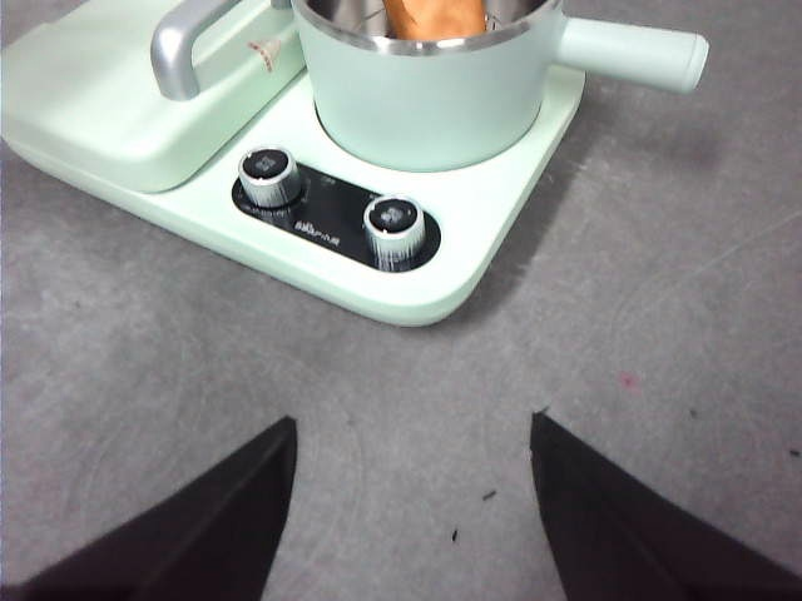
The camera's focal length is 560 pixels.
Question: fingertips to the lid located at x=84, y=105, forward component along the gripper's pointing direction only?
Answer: Around 26.2 centimetres

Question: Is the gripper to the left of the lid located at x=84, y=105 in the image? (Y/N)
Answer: N

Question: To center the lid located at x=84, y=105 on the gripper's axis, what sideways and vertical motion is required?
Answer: Left by 19.9 centimetres, then up by 5.7 centimetres

